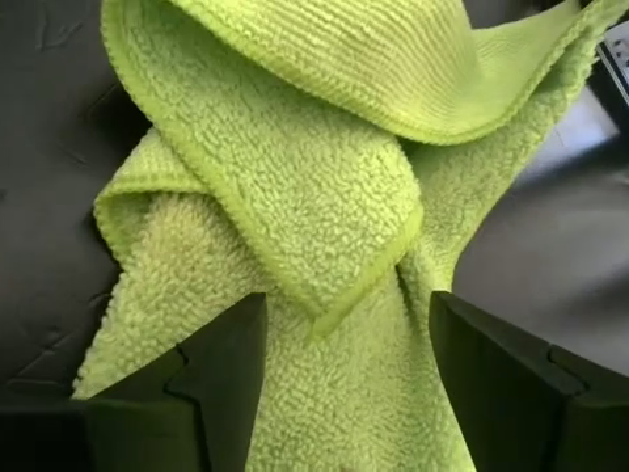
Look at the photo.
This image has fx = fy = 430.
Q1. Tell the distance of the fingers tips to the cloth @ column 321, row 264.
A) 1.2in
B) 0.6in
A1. B) 0.6in

